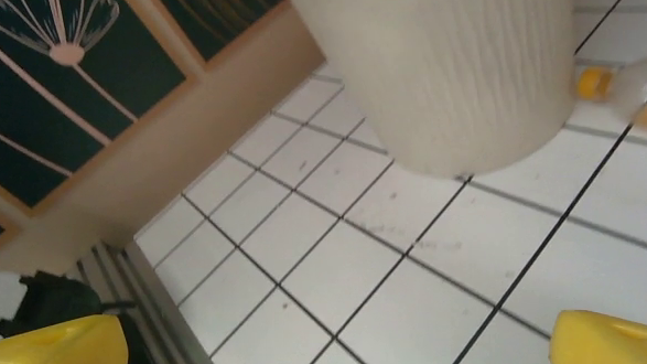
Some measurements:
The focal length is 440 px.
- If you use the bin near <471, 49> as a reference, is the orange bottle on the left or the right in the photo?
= right
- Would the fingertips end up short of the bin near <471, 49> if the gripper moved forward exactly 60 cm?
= no
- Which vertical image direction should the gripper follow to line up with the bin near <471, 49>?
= up
